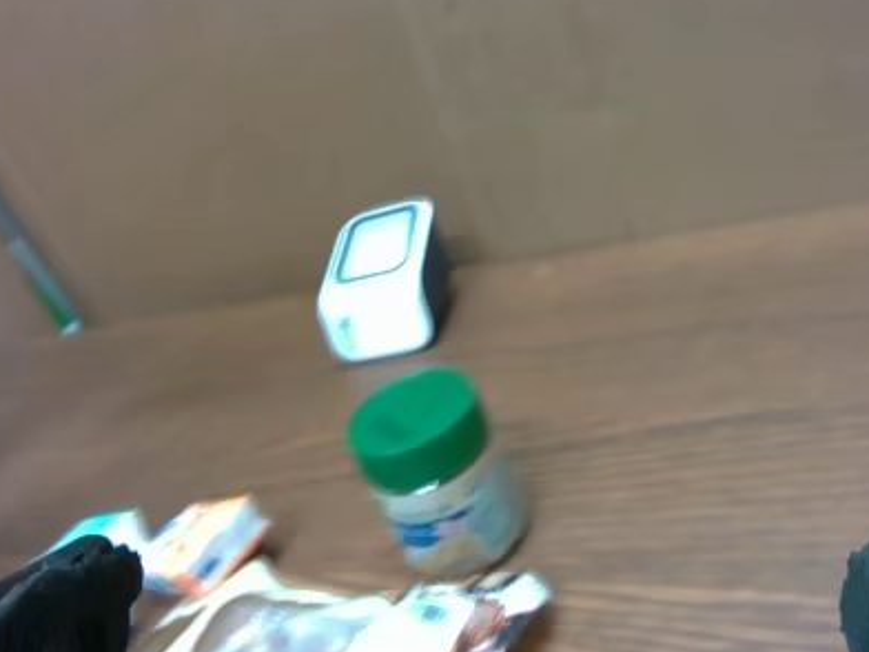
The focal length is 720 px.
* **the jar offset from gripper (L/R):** 32 millimetres left.
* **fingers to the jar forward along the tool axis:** 189 millimetres.
